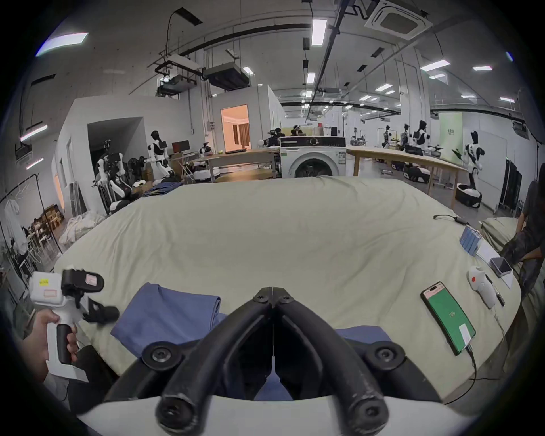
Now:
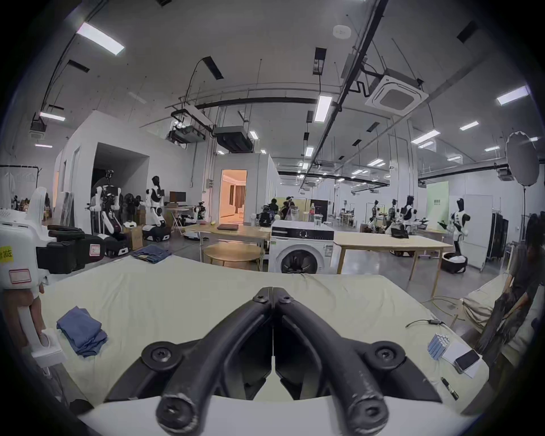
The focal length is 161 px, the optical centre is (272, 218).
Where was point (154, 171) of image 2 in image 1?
[152, 128]
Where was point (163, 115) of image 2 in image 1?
[147, 76]
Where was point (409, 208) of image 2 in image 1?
[422, 132]
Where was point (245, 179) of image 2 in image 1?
[247, 114]
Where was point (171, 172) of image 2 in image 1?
[169, 125]
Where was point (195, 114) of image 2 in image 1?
[180, 62]
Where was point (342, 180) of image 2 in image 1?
[350, 107]
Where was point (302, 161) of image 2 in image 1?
[304, 90]
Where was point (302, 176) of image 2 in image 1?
[307, 106]
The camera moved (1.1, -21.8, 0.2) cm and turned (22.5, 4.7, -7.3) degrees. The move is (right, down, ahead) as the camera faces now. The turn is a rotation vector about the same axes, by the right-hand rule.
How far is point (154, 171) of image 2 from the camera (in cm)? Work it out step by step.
Match in image 1: (152, 128)
Lens distortion: too large to triangulate
Estimated depth ≈ 412.4 cm
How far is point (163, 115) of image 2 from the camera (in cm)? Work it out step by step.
Match in image 1: (147, 76)
Lens distortion: too large to triangulate
Estimated depth ≈ 443.5 cm
